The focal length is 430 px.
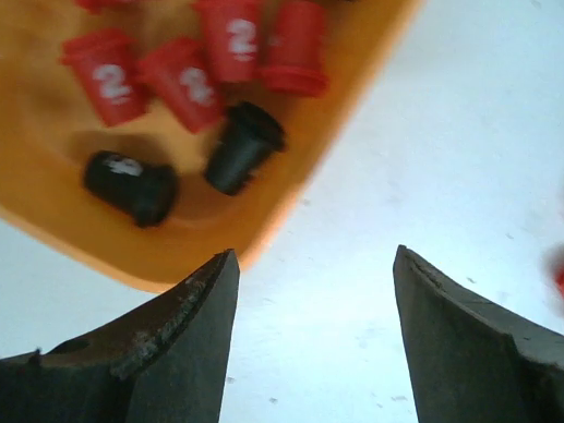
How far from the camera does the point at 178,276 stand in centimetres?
19.8

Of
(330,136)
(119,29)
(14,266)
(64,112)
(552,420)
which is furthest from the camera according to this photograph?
(14,266)

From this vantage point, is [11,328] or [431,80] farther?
[11,328]

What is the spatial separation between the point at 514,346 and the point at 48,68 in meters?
0.245

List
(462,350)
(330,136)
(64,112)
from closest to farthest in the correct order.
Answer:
(462,350)
(330,136)
(64,112)

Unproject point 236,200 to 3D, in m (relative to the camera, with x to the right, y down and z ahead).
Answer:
(-0.026, -0.007, 0.240)

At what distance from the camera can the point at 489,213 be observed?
0.842 ft

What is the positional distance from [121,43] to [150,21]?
0.032 m

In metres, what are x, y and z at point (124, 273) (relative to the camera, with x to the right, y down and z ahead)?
(-0.069, 0.027, 0.191)

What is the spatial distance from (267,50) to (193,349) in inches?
6.63

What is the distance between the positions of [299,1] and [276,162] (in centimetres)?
8.0

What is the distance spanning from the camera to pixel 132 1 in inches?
8.61

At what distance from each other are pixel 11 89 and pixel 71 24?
4.6 centimetres

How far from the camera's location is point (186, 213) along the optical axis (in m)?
0.246

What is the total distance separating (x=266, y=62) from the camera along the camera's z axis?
21.1 cm

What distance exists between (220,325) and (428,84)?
18.5 centimetres

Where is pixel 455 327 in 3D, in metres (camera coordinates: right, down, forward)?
(0.037, 0.025, 0.091)

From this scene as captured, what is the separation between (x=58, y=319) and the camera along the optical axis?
265mm

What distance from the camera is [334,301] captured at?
268 mm

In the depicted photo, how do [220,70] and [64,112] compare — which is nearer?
[220,70]

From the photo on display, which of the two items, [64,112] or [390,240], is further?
[390,240]

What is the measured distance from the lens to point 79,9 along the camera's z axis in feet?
0.716

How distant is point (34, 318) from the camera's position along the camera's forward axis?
0.867ft
